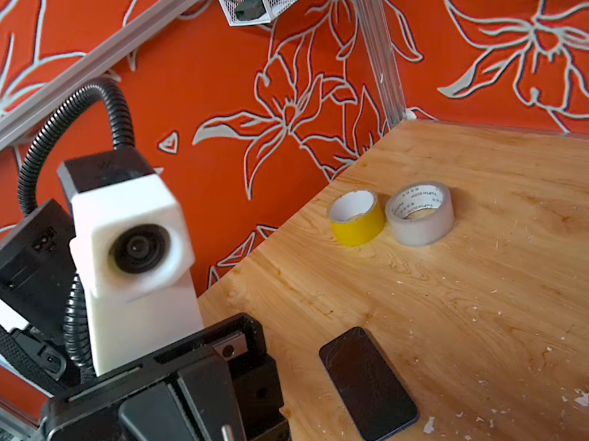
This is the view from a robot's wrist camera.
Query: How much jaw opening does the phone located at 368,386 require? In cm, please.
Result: 7.3 centimetres.
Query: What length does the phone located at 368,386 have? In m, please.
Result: 0.147 metres.
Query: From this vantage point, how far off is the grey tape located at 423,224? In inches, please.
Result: 22.9 inches.
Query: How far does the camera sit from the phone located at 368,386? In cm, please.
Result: 48.2 centimetres.
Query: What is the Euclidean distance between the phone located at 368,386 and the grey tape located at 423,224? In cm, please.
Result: 25.1 centimetres.
